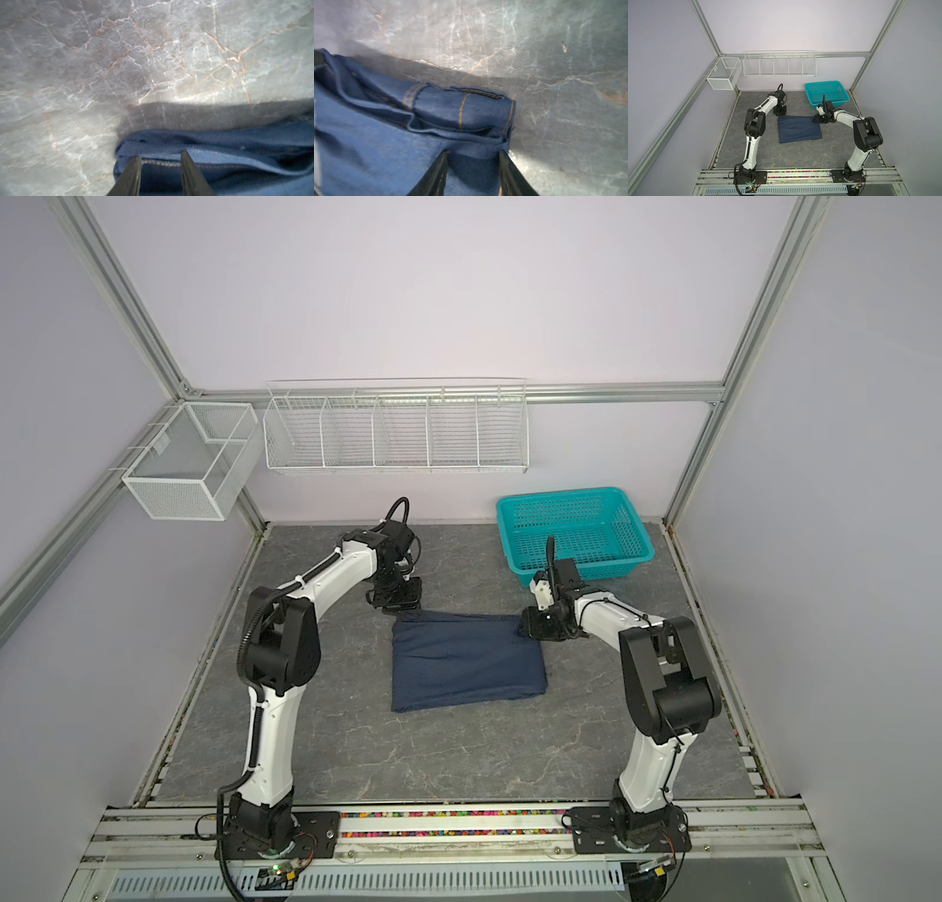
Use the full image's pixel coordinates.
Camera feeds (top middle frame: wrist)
Measure the gap from the fingertips to the layered denim at (382, 135).
A. 2 in
B. 4 in
B
